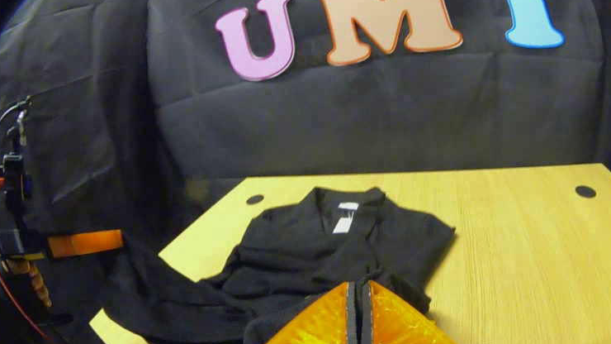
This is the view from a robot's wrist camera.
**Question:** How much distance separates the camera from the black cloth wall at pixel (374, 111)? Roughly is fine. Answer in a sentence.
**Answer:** In this image, the depth of the black cloth wall at pixel (374, 111) is roughly 27 inches.

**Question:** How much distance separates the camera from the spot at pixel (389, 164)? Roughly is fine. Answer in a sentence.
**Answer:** In this image, the depth of the spot at pixel (389, 164) is roughly 29 inches.

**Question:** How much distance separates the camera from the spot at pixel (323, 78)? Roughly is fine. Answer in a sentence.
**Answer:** In this image, the depth of the spot at pixel (323, 78) is roughly 28 inches.

